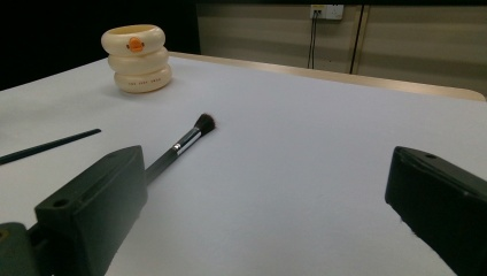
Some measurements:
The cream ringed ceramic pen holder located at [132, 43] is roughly 10 cm across.
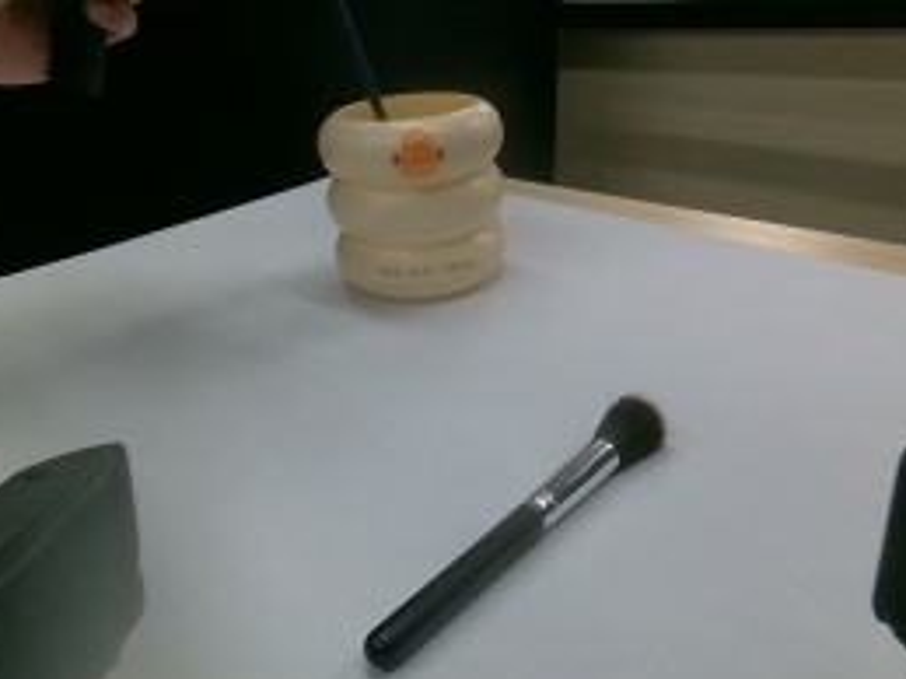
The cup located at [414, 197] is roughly 10 cm across.
